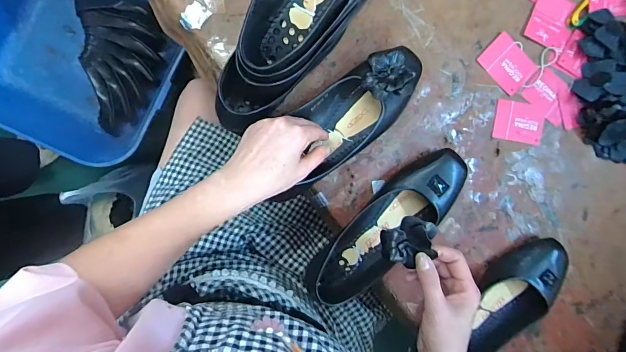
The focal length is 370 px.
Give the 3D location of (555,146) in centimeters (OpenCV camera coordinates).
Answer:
(35.8, -4.3, 54.6)

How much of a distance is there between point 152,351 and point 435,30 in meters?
0.498

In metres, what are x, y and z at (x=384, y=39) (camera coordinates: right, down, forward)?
(0.099, -0.188, 0.508)

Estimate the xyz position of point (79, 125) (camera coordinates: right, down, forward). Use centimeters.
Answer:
(-70.6, -15.3, 111.8)

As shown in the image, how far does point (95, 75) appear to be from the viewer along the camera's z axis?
1075 mm

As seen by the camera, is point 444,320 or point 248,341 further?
point 444,320

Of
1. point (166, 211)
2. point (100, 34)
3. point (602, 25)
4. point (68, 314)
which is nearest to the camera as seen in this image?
point (68, 314)

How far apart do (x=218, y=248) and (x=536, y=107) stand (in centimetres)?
50.2

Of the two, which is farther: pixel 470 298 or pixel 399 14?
pixel 399 14

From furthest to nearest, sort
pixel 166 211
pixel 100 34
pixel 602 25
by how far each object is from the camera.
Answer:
1. pixel 100 34
2. pixel 602 25
3. pixel 166 211

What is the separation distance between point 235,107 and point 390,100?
19.9cm

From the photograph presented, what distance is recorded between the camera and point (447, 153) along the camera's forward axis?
490 millimetres

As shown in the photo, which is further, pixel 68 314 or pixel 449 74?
pixel 449 74

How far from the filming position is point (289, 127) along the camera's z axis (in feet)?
1.302

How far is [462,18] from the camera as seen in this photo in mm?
514

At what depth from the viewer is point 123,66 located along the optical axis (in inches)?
42.05

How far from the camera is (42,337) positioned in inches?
9.42

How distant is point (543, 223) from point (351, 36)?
0.395 metres

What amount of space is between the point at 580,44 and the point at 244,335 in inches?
22.66

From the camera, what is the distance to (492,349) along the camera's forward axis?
54.8 cm

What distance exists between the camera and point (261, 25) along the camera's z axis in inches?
16.71

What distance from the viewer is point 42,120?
110.3cm

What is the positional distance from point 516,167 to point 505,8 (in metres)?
0.224
